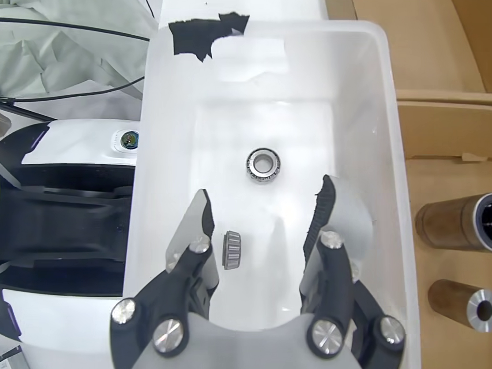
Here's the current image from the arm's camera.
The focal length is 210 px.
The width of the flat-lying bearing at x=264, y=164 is 3.8cm.
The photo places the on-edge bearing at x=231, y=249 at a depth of 19.6cm.
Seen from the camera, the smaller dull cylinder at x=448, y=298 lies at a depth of 18.7cm.
